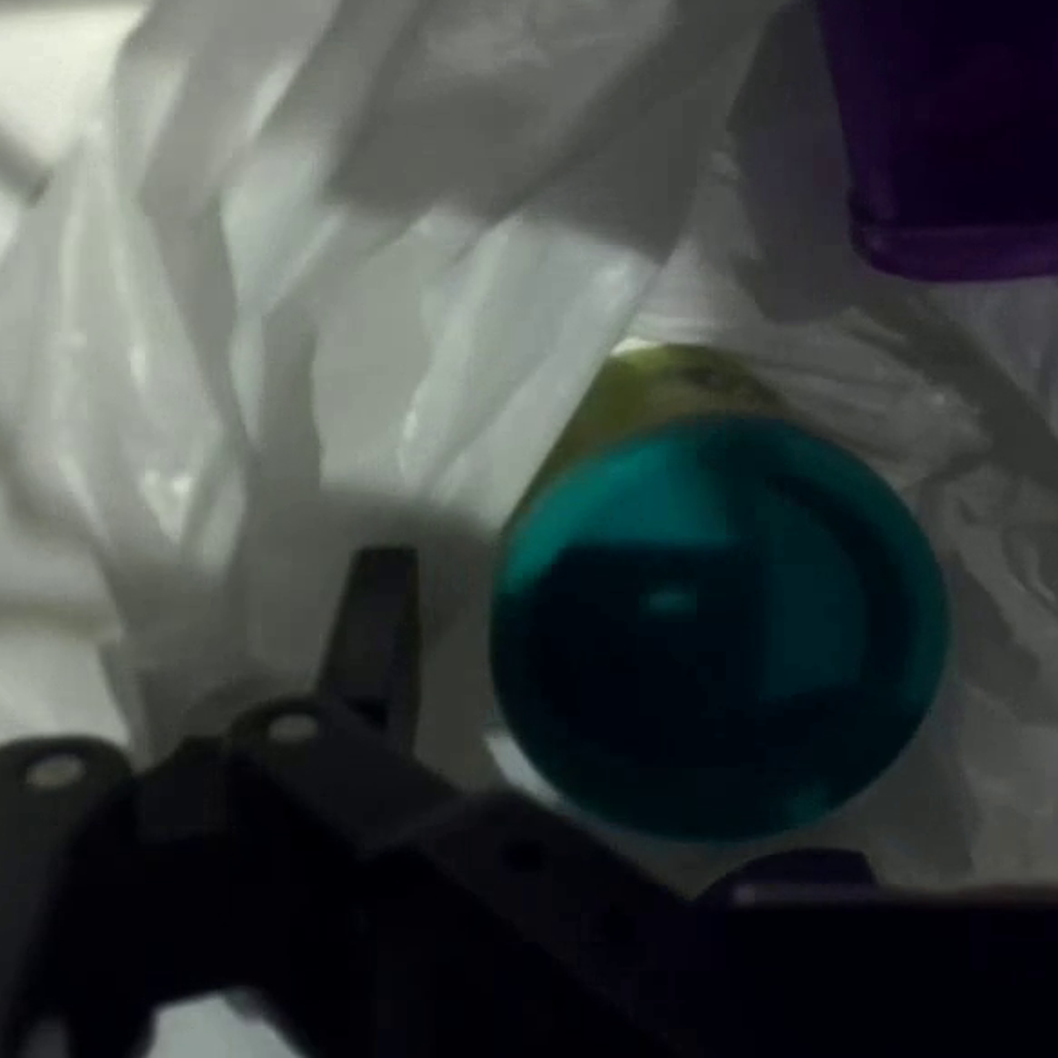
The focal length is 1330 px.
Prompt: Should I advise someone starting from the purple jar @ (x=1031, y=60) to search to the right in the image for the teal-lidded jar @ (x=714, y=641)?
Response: no

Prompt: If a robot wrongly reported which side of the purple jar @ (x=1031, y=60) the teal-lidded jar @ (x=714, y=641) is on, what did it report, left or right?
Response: right

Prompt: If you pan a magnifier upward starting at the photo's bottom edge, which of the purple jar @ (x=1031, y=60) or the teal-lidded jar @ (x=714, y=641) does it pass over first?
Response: the teal-lidded jar

